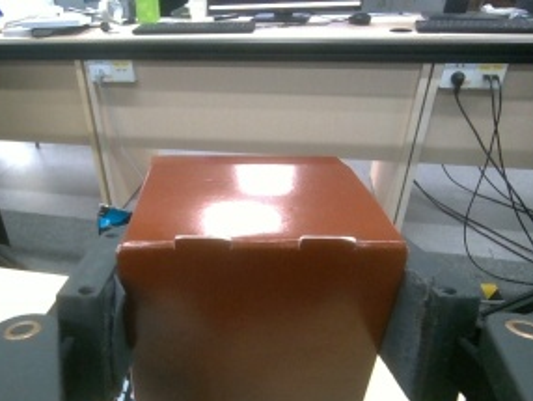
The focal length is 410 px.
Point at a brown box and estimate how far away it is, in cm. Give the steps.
Location: (261, 256)
Opposite edges: (129, 302), (392, 302)
Apparent size = 392 - 129 = 263 px
True size: about 5.3 cm
Depth = focal length * true size / apparent size = 410 * 5.3 / 263 = 8.3 cm
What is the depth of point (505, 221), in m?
1.64
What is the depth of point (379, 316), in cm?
8.3
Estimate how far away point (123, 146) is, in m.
1.64
